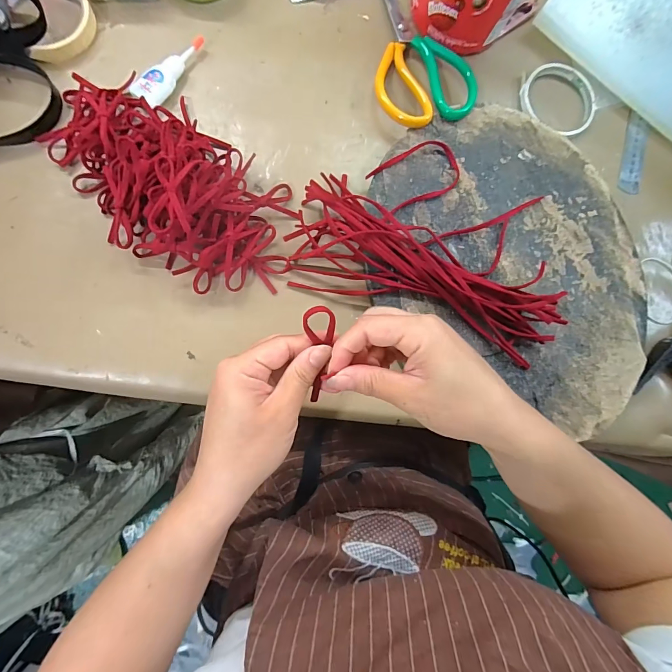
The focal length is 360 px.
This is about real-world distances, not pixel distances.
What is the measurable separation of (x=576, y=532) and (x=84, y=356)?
42.3cm

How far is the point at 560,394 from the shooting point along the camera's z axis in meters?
0.356

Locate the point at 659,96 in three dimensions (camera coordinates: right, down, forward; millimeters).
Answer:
(362, -268, 405)

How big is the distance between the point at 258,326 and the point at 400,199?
0.619ft

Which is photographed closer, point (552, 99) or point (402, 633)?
point (402, 633)

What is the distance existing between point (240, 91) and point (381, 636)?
1.551 ft

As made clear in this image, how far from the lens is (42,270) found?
33.0 centimetres

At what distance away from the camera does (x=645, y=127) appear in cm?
41.6

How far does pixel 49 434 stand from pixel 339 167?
2.181ft

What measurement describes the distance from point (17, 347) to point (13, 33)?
0.286 m

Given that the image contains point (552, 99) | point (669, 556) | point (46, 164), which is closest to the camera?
point (669, 556)

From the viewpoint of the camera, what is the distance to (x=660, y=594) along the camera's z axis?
0.246 meters

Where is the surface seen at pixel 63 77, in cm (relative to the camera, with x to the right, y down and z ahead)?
(-26.2, -24.9, 34.8)

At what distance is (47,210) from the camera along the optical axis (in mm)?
336

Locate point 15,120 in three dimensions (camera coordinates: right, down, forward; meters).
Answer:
(-0.308, -0.207, 0.348)

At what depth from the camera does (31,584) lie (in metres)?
0.598

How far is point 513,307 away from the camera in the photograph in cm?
34.5

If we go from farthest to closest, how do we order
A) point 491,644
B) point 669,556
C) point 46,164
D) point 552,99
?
point 552,99 → point 46,164 → point 669,556 → point 491,644

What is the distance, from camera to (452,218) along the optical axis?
0.368 m

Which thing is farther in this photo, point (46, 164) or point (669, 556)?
point (46, 164)

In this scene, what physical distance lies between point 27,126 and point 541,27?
1.780 ft

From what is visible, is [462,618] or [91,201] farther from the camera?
[91,201]

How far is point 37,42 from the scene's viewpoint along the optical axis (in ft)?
1.126
